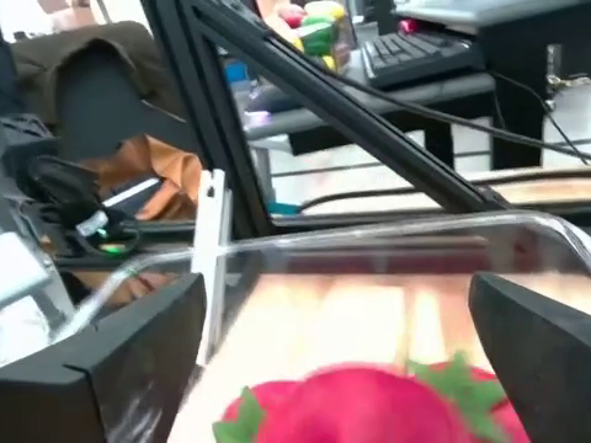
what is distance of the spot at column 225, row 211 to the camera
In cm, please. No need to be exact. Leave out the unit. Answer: 32
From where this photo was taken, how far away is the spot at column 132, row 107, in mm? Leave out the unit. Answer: 931
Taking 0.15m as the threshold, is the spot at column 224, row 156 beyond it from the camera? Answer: yep
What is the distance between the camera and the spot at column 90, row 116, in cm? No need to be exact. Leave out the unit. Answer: 89
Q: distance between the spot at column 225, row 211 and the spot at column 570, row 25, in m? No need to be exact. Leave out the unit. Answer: 0.49
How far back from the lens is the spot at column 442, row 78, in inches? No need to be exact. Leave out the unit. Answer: 21
